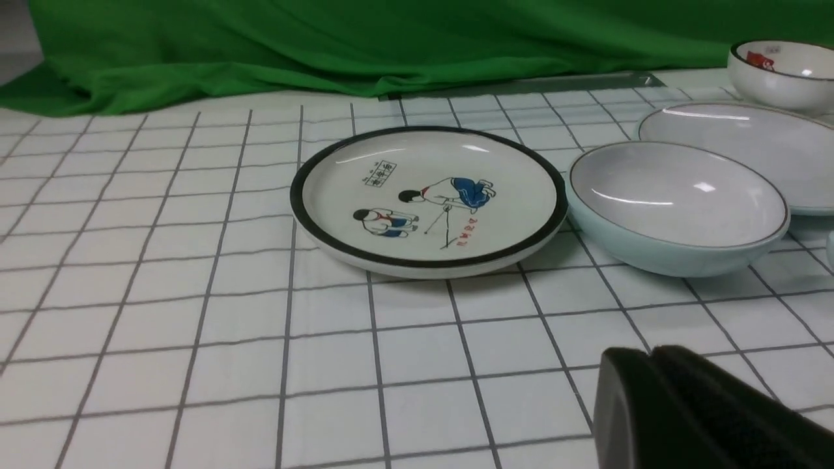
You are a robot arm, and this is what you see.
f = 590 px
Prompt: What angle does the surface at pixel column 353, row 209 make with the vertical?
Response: Approximately 88 degrees.

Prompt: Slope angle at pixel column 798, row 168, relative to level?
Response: Approximately 8 degrees.

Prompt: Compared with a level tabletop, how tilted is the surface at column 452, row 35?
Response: Approximately 88 degrees.

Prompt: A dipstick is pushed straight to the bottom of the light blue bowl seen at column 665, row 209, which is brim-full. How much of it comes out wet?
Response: Approximately 39 millimeters.

